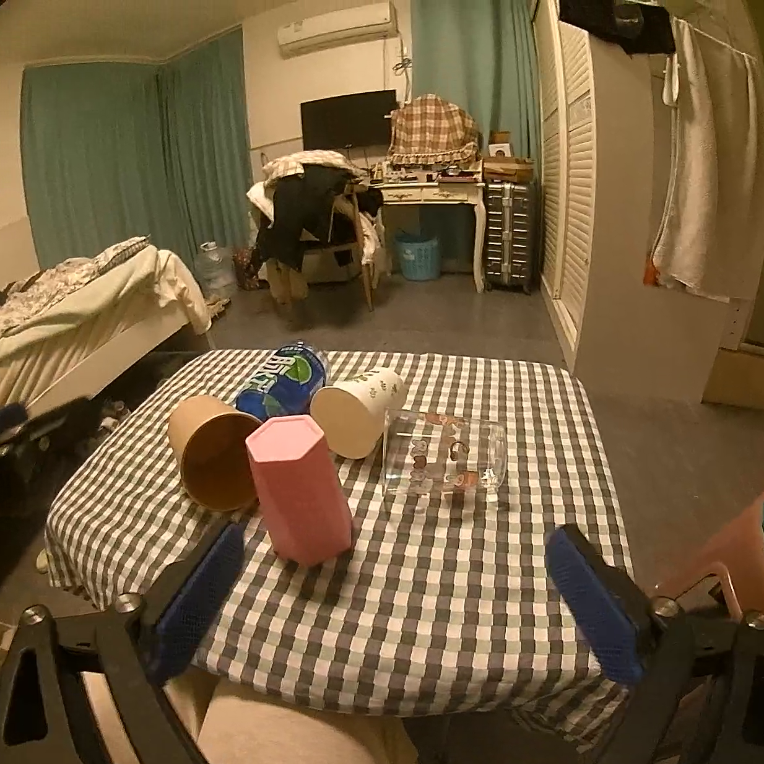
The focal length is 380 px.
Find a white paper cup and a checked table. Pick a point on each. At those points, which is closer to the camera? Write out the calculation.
White paper cup: at (357, 412), depth ≈ 32.5 cm
Checked table: at (459, 588), depth ≈ 23.8 cm
Comparison: 23.8 < 32.5
Answer: checked table
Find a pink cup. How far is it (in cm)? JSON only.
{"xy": [298, 495], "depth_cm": 22.9}
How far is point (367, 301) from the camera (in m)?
2.06
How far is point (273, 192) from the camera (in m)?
1.52
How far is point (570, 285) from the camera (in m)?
1.62
